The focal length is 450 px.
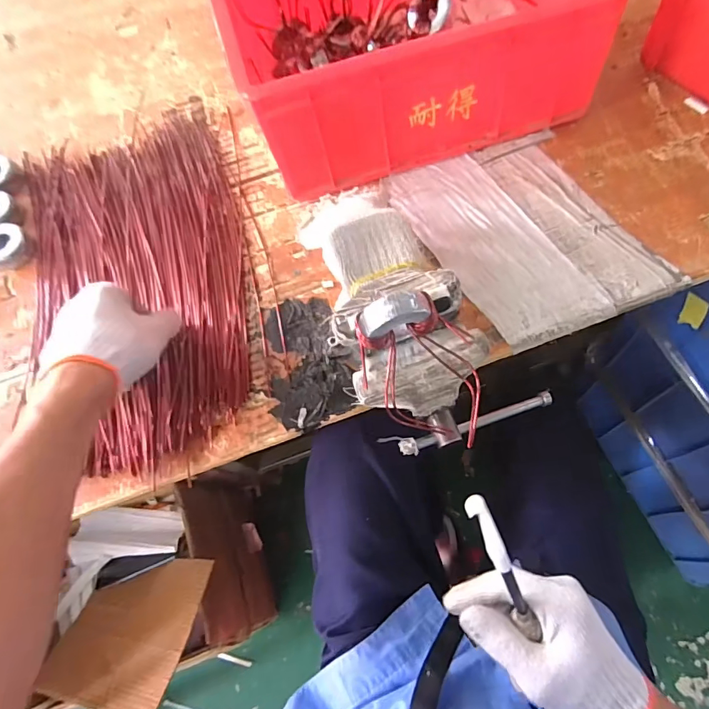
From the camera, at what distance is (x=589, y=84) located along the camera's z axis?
51.9 centimetres

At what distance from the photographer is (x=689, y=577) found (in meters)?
0.924

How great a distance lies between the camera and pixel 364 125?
1.664ft

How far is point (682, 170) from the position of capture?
0.510 meters

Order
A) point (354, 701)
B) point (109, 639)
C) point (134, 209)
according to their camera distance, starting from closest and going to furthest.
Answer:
point (354, 701) < point (134, 209) < point (109, 639)

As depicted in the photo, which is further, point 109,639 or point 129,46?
point 109,639

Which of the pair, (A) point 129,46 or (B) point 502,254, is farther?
(A) point 129,46

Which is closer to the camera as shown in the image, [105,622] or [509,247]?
[509,247]

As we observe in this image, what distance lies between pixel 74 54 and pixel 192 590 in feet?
2.749

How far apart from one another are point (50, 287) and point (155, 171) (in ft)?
0.605

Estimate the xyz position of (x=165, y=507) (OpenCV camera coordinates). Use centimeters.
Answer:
(-35.9, 30.6, 92.3)

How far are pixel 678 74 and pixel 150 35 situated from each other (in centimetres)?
73.1

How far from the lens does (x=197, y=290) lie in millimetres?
540

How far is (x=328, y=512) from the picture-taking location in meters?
0.508

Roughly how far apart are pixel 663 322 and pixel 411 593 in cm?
57.6

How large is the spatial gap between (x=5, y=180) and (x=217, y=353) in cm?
36.9

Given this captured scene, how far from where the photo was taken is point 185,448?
1.544 ft

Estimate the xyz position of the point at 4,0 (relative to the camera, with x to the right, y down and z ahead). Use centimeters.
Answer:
(-51.3, -52.5, 81.0)

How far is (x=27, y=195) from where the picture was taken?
24.69 inches

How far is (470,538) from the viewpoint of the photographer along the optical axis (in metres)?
1.068

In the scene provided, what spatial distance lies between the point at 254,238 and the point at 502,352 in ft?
1.046

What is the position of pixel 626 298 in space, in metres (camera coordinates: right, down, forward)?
(0.296, -0.059, 0.456)

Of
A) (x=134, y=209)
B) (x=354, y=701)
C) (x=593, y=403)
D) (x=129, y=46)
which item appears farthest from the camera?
(x=593, y=403)
